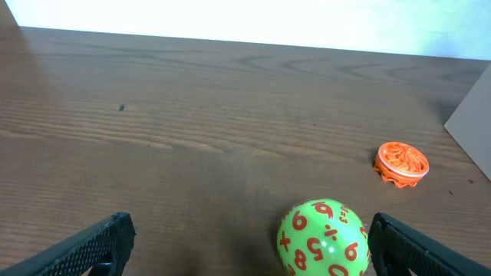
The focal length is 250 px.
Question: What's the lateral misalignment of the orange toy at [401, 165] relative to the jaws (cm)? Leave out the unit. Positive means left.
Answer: -16.4

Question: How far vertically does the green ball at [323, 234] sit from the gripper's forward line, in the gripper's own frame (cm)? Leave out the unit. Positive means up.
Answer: -5.2

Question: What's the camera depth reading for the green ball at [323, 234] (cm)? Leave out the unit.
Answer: 15.8

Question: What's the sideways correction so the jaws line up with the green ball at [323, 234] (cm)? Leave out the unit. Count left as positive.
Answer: -4.9

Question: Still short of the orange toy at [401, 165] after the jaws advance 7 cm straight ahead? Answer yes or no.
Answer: Yes.

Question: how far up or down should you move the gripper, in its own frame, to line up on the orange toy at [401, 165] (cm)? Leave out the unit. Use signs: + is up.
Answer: -7.0

